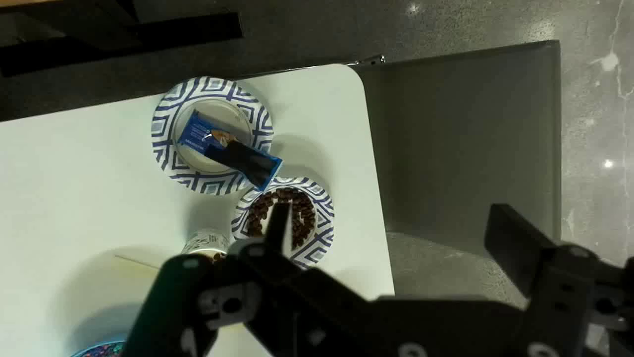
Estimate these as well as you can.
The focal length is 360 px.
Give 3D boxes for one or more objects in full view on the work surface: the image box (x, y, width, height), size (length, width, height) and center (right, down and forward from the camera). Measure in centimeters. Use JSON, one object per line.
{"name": "patterned paper plate", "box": [151, 76, 122, 119], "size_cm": [14.6, 14.1, 2.0], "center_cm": [-14.0, -5.6, 48.1]}

